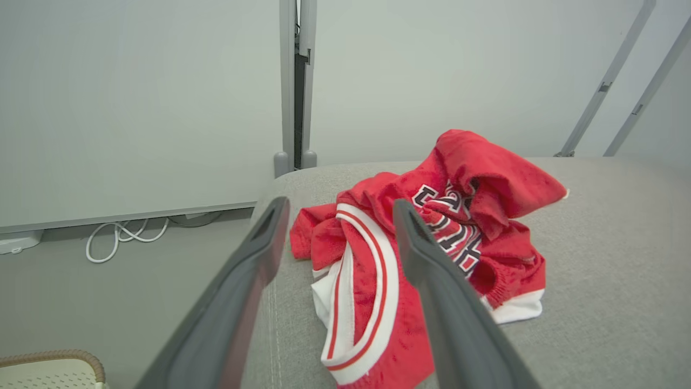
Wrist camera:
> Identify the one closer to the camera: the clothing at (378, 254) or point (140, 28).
clothing at (378, 254)
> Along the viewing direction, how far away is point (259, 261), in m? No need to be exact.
0.08
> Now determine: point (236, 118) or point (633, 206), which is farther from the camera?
point (236, 118)
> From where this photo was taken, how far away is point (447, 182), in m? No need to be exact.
0.24
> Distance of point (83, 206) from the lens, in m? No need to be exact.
0.64
